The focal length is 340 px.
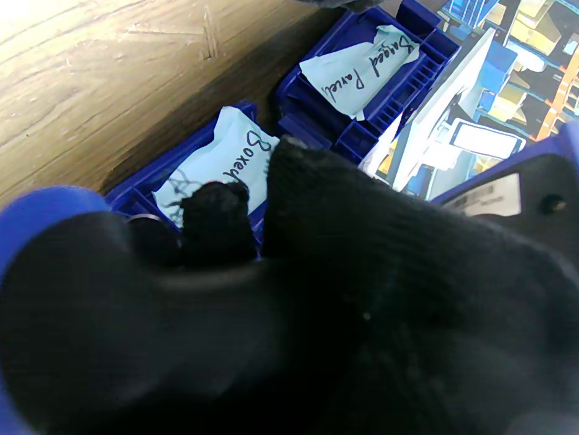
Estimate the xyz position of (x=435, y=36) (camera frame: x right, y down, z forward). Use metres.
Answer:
(0.173, -0.216, 0.410)

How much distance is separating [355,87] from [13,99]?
13.18 inches

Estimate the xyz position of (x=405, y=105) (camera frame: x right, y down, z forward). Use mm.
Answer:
(135, -130, 400)

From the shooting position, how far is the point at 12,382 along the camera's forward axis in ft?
0.197

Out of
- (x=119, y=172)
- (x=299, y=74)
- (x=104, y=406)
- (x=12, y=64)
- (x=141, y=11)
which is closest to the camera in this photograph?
(x=104, y=406)

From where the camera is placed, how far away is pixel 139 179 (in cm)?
28.9

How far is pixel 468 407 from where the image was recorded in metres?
0.065

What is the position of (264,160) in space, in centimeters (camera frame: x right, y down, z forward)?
(-2.5, -5.6, 33.4)

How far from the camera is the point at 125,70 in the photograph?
21.9cm

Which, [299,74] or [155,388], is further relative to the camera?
[299,74]

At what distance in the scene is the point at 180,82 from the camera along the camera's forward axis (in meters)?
0.273

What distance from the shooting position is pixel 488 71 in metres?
0.893

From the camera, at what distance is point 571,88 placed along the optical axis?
910mm

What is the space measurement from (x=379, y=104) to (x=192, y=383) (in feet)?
1.269

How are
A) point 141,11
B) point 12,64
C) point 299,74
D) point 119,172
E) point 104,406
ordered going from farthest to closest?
1. point 299,74
2. point 119,172
3. point 141,11
4. point 12,64
5. point 104,406

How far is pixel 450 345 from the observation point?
0.226 feet

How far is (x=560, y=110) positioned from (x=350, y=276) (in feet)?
3.501

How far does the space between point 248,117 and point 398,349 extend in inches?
11.91

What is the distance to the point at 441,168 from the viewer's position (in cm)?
69.6

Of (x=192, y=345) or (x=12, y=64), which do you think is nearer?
(x=192, y=345)

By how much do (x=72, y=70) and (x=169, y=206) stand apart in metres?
0.134

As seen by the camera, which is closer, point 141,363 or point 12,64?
point 141,363

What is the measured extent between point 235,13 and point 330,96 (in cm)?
15.4
